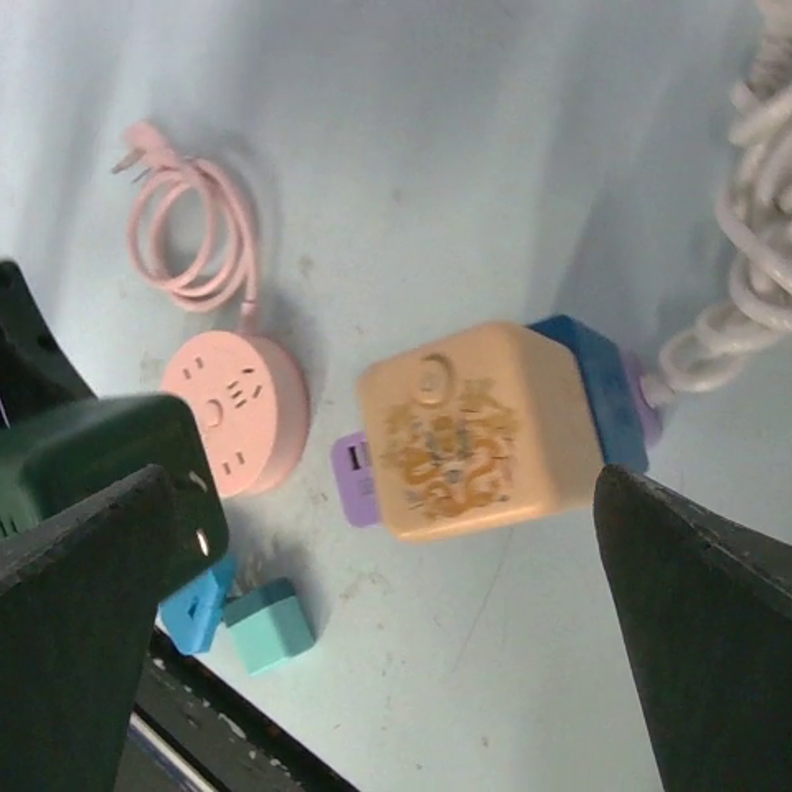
Is the small round button @ (434, 367) within the 10 centimeters mark from the gripper's fingertips when measured in a straight line? Answer yes or no.
yes
Which sideways move, left or right, gets the gripper away from the beige plug cube @ (474, 403)?
left
Would a 6 centimeters forward shift leave the gripper's fingertips beyond the beige plug cube @ (474, 403)? Answer yes or no.
yes
